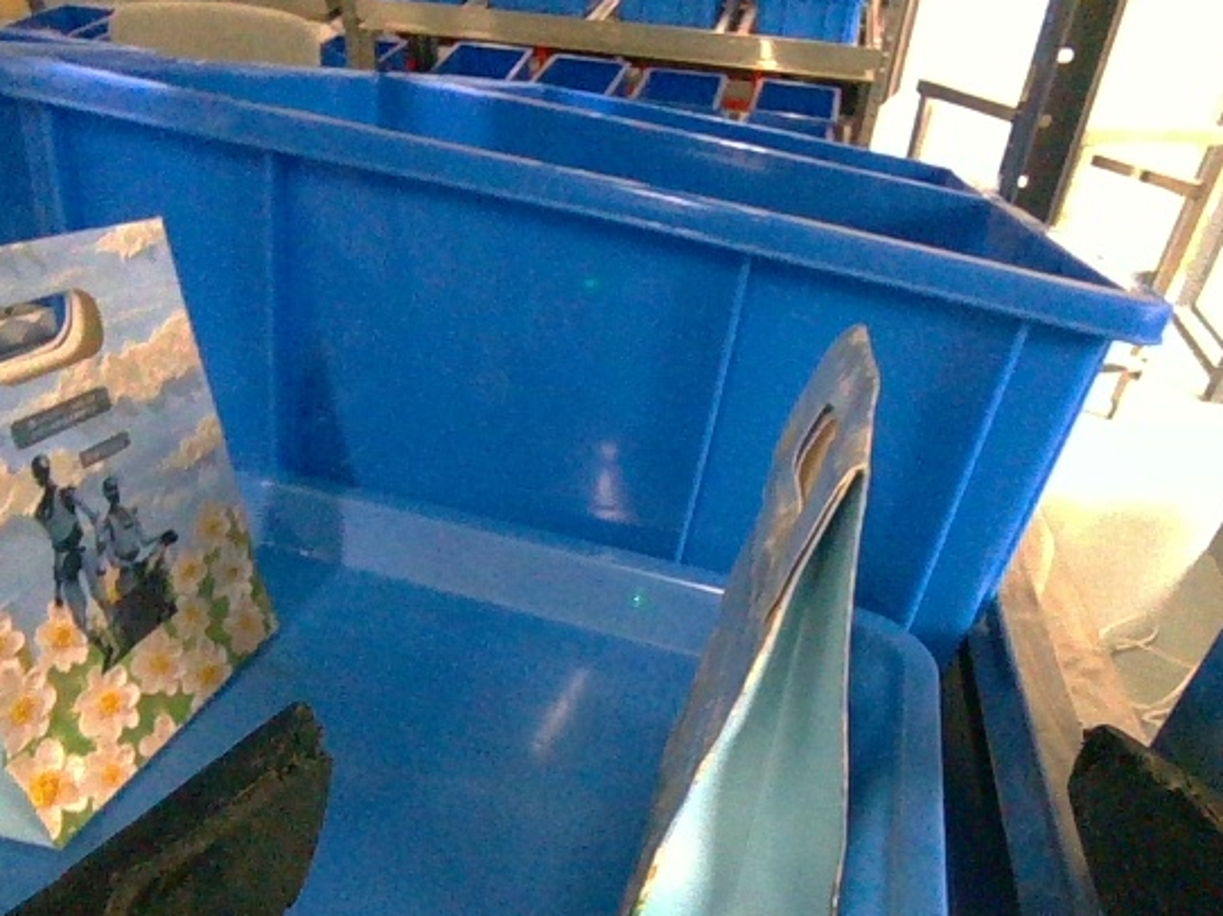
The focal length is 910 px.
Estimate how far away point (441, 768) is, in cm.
30.3
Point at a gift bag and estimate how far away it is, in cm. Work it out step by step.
Position in the image: (73, 596)
Endpoints: (77, 235), (77, 829)
Span in the image = 829 − 235 = 594 px
Physical span ≈ 17.0 cm
Distance from the camera = focal length × physical span / span in the image = 910 × 17.0 / 594 = 26.0 cm
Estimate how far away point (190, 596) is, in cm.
30.7
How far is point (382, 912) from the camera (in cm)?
25.2
